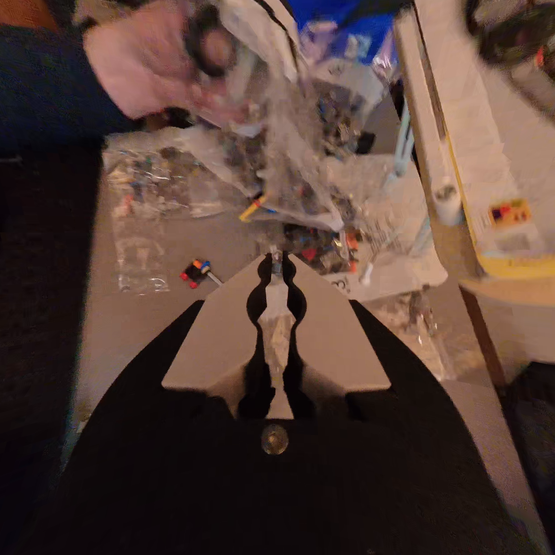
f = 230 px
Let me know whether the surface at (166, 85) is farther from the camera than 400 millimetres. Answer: no
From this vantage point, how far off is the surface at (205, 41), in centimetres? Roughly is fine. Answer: It's about 17 centimetres away.
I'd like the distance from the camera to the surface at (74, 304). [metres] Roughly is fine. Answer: I'd say 0.28 metres.
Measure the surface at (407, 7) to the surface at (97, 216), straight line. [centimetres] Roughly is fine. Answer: I get 41 centimetres.
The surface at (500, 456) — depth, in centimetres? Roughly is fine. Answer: 27 centimetres.
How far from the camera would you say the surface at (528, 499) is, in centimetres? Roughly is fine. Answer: 26 centimetres, roughly.
